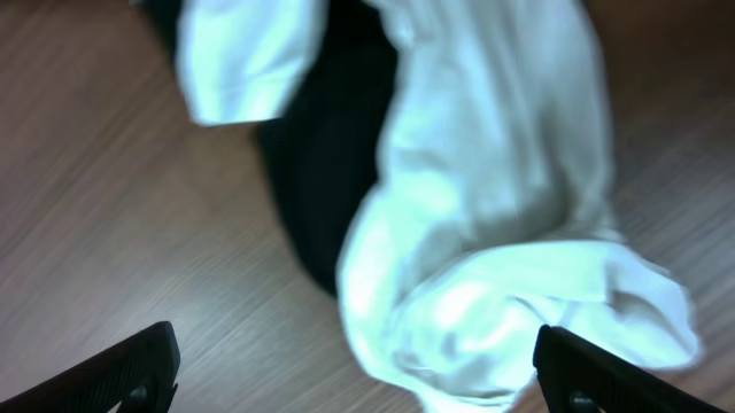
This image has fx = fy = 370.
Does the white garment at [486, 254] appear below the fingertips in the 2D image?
No.
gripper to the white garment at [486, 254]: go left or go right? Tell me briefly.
From what I can see, right.
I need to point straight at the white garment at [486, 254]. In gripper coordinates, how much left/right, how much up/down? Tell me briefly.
Move 6.3 cm to the right and 3.2 cm down.
